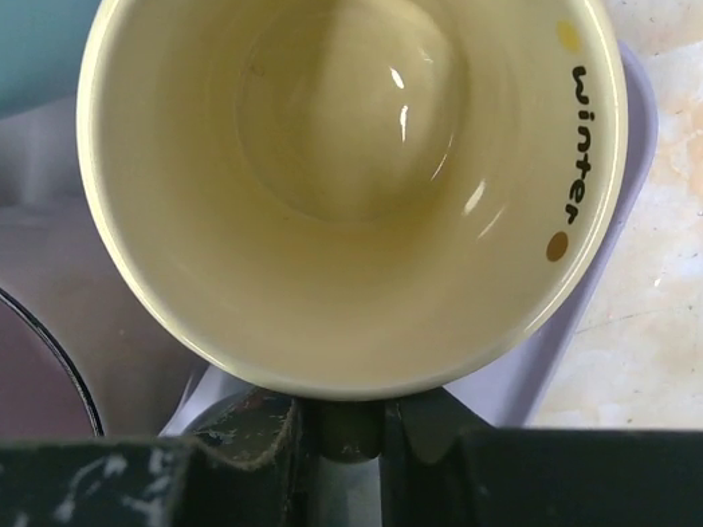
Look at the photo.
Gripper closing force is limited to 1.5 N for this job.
<question>How far is the spot at (x=145, y=205) from where the picture was taken? A rough figure will do.</question>
<answer>95 mm</answer>
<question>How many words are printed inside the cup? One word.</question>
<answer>One</answer>
<question>Out of the spot at (x=121, y=55) and the spot at (x=365, y=2), which is closer in?</question>
<answer>The spot at (x=121, y=55)</answer>
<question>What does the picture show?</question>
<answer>A gripper holds the rim of a cream-yellow cup with the word "winter" inside, above a pale purple tray-like object and a mottled light surface.</answer>
<question>Tell me if the spot at (x=695, y=235) is farther away than the spot at (x=103, y=99).</question>
<answer>Yes</answer>
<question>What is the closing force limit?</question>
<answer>1.5 N</answer>
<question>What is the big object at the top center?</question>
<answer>A cream-yellow cup</answer>
<question>Give me the depth of the cream cup at pixel (x=344, y=144). A rough figure will do.</question>
<answer>143 mm</answer>
